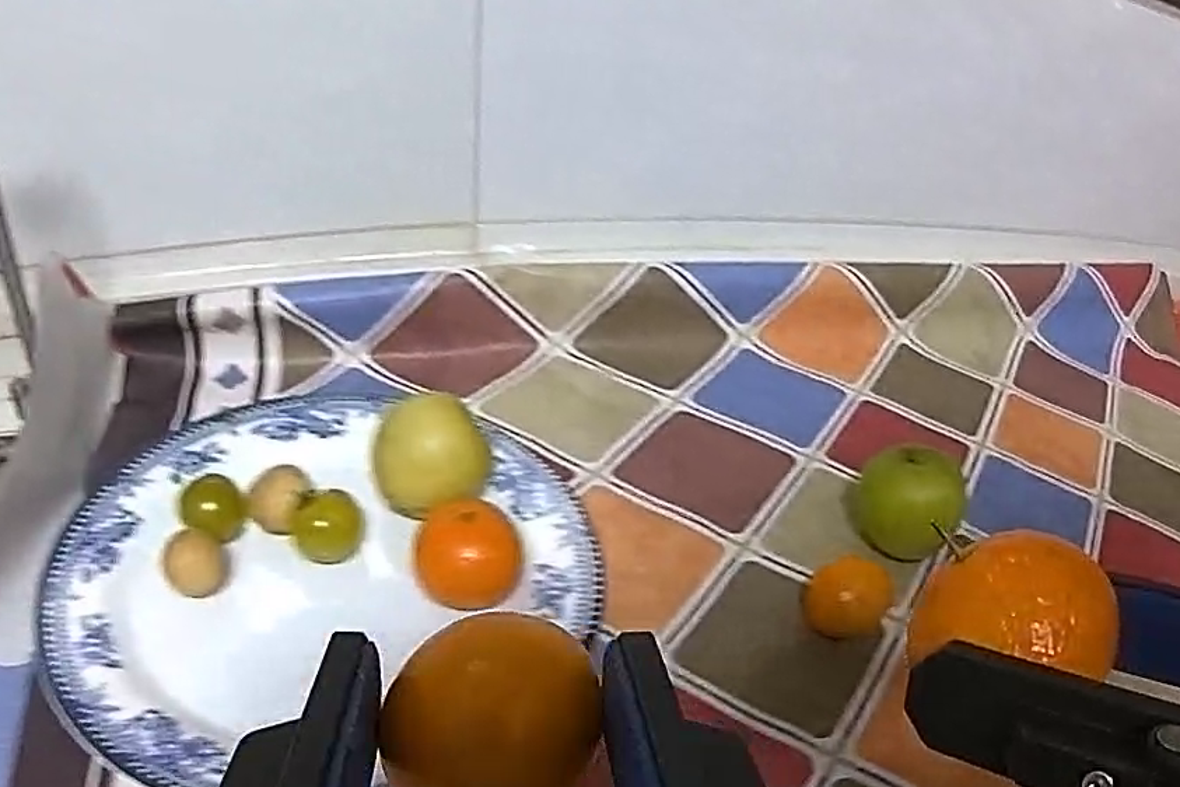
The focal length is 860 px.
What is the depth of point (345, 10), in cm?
37.6
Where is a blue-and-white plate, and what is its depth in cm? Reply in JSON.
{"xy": [161, 678], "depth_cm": 28.4}
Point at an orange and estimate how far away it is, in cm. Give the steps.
Pixel: (487, 728)
Opposite edges: (395, 679), (581, 772)
Apparent size = sqrt((581 - 395)**2 + (772 - 679)**2) = 208 px
Actual size ~ 2.9 cm
Distance = focal length * actual size / apparent size = 860 * 2.9 / 208 = 12.0 cm
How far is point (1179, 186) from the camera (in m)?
0.495
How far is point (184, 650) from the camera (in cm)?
29.6
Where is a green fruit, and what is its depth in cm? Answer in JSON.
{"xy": [907, 502], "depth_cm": 32.2}
